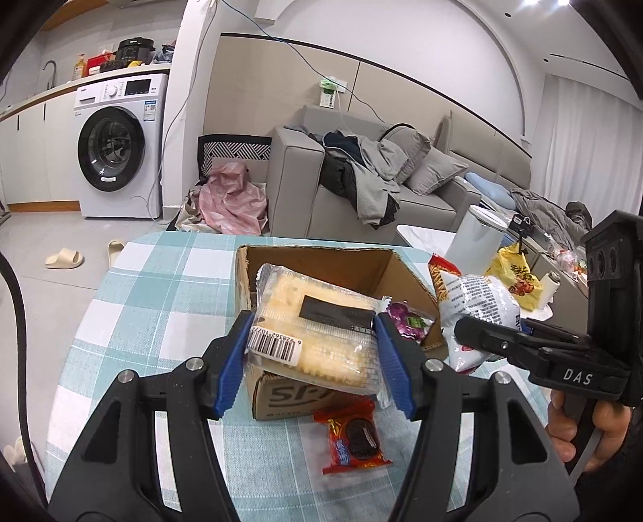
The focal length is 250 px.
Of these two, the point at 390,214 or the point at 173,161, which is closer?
the point at 173,161

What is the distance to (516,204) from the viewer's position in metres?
2.08

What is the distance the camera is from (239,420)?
0.727ft

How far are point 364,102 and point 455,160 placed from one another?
95.1cm

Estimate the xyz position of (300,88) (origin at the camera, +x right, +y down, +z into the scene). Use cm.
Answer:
(-11.5, -133.5, 170.2)

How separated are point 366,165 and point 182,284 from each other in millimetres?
1365

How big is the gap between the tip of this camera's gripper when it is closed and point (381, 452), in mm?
207

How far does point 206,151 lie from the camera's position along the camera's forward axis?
1.70 meters

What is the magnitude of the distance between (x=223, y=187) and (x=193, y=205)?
47.1 centimetres

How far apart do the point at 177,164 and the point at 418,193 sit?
1.68 metres

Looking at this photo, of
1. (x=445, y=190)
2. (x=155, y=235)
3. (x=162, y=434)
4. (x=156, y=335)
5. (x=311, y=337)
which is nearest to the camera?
(x=311, y=337)

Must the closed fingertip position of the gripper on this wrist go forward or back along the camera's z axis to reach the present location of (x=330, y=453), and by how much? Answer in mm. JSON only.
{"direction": "forward", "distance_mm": 65}

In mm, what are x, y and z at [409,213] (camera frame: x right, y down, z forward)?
(649, -261, 1591)

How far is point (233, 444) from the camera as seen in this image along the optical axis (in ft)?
0.64

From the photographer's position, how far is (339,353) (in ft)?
0.33

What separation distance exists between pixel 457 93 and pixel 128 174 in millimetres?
3059

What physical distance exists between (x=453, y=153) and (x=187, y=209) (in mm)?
2539

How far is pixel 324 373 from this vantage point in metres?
0.10

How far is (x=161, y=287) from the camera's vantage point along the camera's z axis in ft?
1.18

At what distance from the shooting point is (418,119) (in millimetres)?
2095

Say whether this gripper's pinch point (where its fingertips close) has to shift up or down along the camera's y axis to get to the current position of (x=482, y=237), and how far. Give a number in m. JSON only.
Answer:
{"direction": "up", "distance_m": 0.077}

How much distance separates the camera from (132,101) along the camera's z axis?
0.84 m

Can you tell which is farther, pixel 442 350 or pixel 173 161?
pixel 173 161

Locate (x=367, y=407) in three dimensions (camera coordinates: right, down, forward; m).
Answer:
(0.063, 0.185, 0.244)

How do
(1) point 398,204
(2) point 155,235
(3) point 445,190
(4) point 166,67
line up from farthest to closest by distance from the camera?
(3) point 445,190
(1) point 398,204
(4) point 166,67
(2) point 155,235

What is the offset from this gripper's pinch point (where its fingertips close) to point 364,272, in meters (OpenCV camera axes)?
(0.079, -0.002, 0.253)

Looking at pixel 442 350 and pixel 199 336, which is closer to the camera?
pixel 442 350
